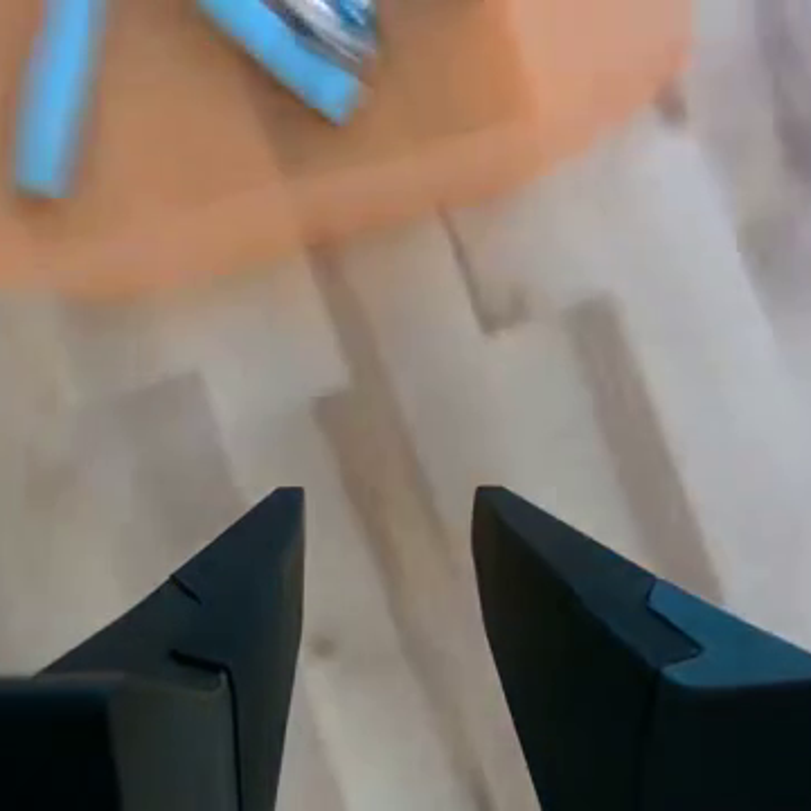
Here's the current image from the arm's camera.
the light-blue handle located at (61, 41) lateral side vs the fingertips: left
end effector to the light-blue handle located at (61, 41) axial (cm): 15
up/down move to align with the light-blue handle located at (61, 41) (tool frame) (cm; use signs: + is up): 8
